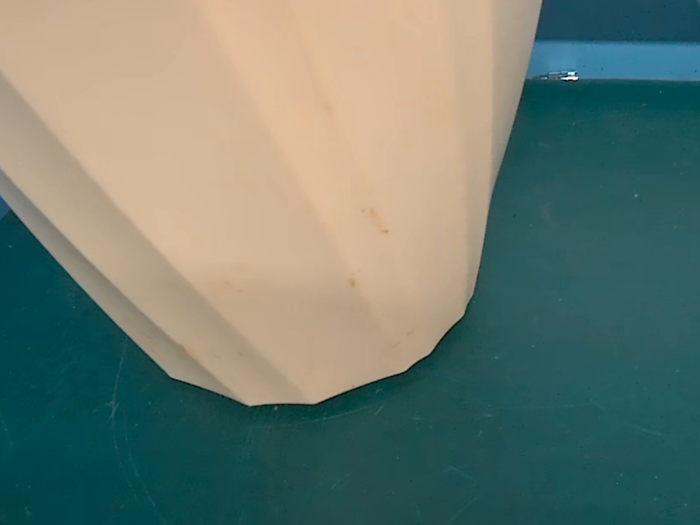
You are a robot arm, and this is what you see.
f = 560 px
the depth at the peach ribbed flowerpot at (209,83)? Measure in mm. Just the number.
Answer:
116
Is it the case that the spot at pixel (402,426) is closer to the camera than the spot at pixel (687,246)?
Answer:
yes
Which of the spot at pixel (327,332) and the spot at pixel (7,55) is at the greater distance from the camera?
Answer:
spot at pixel (327,332)
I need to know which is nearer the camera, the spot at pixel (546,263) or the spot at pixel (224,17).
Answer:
spot at pixel (224,17)
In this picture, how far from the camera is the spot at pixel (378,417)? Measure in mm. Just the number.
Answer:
189
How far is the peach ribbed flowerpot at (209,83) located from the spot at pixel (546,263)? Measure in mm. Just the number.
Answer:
161
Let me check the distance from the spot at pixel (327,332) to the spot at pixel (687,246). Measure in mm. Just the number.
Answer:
161
